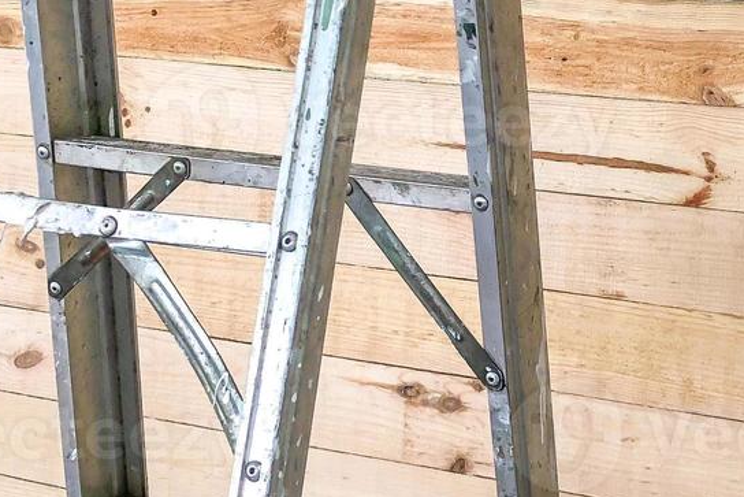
Between the ladder rung seen at (37, 212) and the diagonal brace seen at (423, 288), the distance is 1 ft.
Of the two, the ladder rung seen at (37, 212) and the surface at (614, 430), the one nearest the camera is the ladder rung seen at (37, 212).
Of the surface at (654, 467) and the diagonal brace seen at (423, 288), the one with the larger depth is the surface at (654, 467).
Of the surface at (450, 405) and the surface at (77, 167), the one farther from the camera is the surface at (450, 405).
The distance of the surface at (654, 467) from the surface at (77, 167) is about 2 ft.
